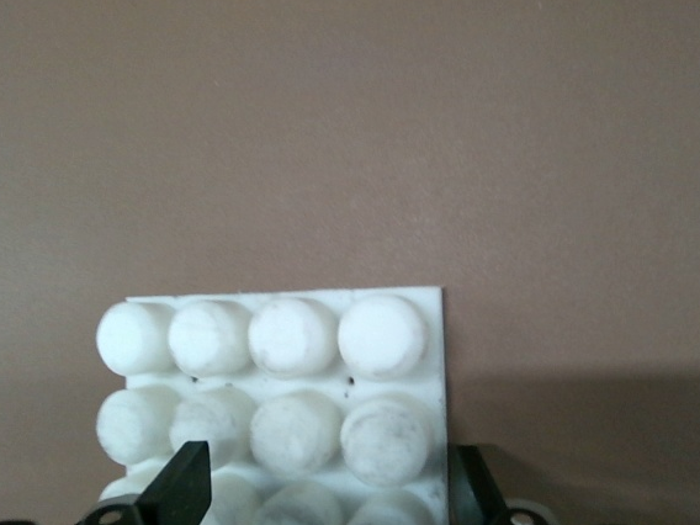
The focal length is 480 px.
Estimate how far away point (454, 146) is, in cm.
16.4
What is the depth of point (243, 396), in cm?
16.9
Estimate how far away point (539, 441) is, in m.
0.15
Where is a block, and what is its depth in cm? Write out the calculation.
Pixel: (312, 390)
Edges: (100, 440), (447, 433)
Apparent size = sqrt((447 - 100)^2 + (440 - 433)^2) = 347 px
Actual size: about 12.1 cm
Depth = focal length * actual size / apparent size = 480 * 12.1 / 347 = 16.7 cm
